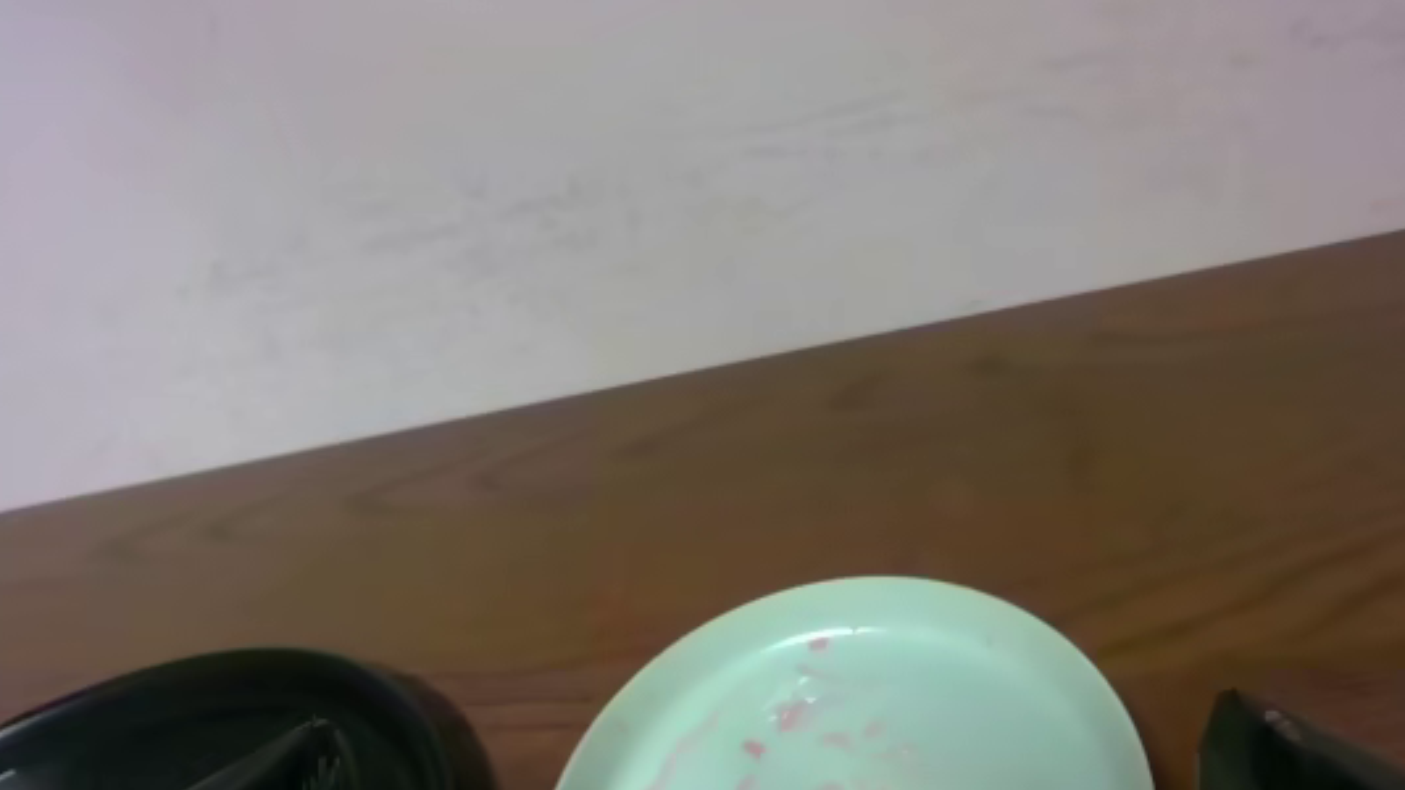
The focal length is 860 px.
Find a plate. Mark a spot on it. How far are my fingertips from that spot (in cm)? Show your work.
Where the fingertips would meet: at (751, 779), depth ≈ 9.5 cm
Plate: at (856, 775), depth ≈ 28.5 cm
Forward = object depth − fingertip depth = 28.5 − 9.5 = 19.0 cm
Right of the fingertips ≈ 3.5 cm
Down from the fingertips ≈ 6.9 cm
Total distance = √(forward² + right² + down²) = √(19.0² + 3.5² + 6.9²) = 20.5 cm
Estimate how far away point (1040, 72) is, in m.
0.528
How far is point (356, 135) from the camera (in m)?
0.547
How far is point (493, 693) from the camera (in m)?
0.377
